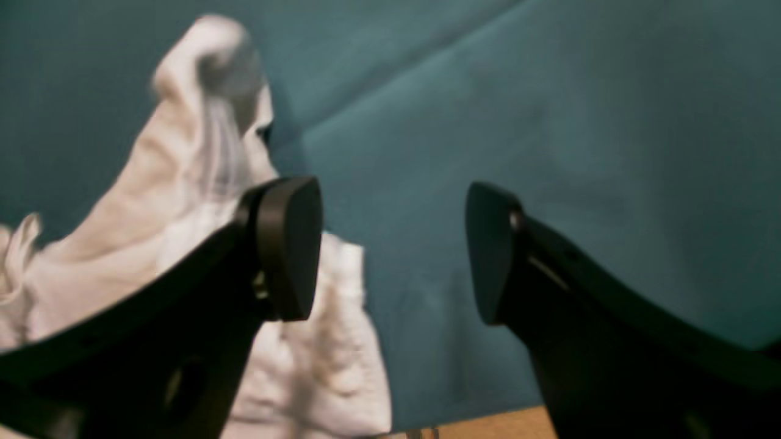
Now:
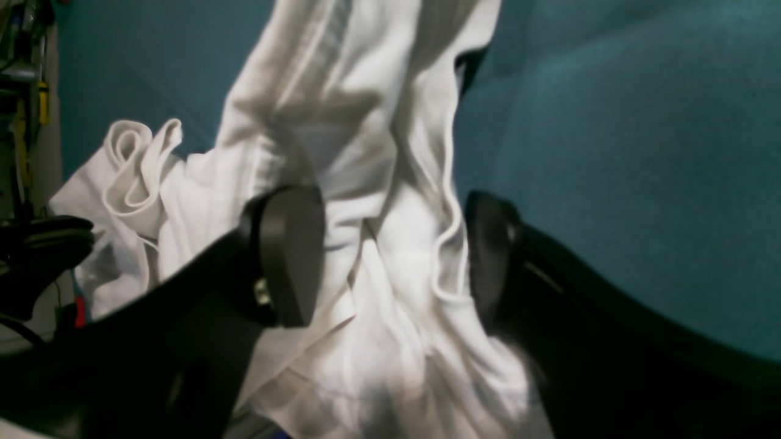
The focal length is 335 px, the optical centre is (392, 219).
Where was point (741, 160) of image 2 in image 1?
[406, 159]
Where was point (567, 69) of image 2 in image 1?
[325, 130]
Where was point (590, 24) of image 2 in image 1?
[329, 105]
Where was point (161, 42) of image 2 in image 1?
[8, 154]
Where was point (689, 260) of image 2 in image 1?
[403, 213]
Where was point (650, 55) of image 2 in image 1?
[358, 117]
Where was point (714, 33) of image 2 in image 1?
[379, 104]
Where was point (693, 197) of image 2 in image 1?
[394, 181]
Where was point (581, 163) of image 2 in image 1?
[344, 177]
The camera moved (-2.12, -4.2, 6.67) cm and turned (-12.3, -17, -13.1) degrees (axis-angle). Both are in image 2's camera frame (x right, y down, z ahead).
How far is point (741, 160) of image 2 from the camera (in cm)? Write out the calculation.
In image 1: (406, 159)
Lens distortion: small
Without the rotation = (406, 159) rotated by (12.3, 17, 13.1) degrees = (539, 92)
Shift in x = 539 - 741 = -202 px
Pixels from centre = 539 - 392 = 147 px
Depth = (focal length * move right - pixels from centre * move ahead) / shift = (335 * (-2.12) - 147 * 6.67) / (-202) = (-710.2 - 980.49) / (-202) = -1690.69 / (-202) = 8.4 cm
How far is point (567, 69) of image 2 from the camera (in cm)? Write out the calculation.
In image 1: (325, 130)
Lens distortion: small
Without the rotation = (325, 130) rotated by (12.3, 17, 13.1) degrees = (456, 45)
Shift in x = 456 - 567 = -111 px
Pixels from centre = 456 - 392 = 64 px
Depth = (focal length * move right - pixels from centre * move ahead) / shift = (335 * (-2.12) - 64 * 6.67) / (-111) = (-710.2 - 426.88) / (-111) = -1137.08 / (-111) = 10.2 cm
